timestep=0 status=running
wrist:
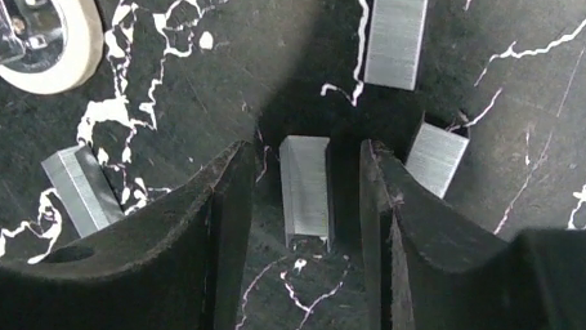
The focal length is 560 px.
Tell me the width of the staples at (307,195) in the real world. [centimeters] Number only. 1.4
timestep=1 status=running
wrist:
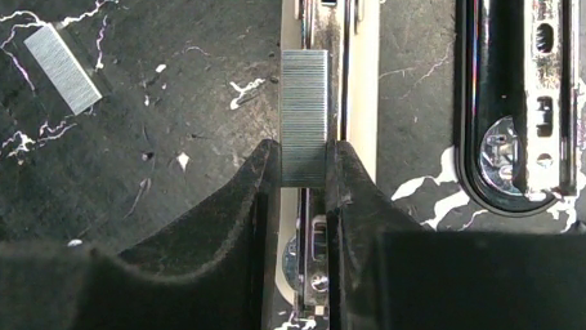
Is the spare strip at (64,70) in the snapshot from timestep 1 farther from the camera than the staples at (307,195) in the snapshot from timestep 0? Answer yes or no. Yes.
